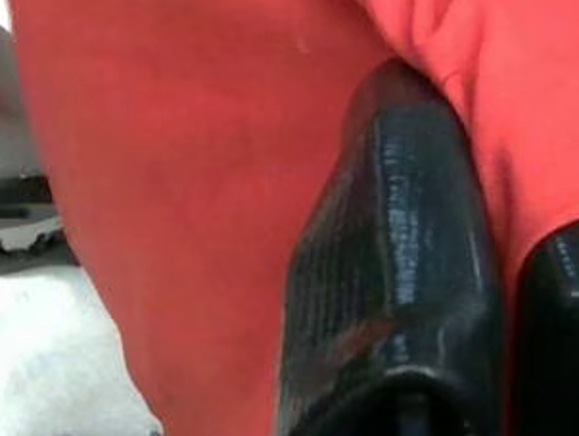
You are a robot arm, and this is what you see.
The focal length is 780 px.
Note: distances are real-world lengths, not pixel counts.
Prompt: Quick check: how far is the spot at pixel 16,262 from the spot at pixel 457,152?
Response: 28.7 inches

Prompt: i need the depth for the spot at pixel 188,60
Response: 5.3 inches

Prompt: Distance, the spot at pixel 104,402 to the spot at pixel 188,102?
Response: 25.5 inches

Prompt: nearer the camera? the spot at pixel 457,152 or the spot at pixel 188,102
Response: The spot at pixel 457,152

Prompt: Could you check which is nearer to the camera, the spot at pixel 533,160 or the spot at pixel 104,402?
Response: The spot at pixel 533,160

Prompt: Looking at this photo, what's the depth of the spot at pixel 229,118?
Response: 5.2 inches

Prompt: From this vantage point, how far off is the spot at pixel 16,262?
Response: 29.2 inches

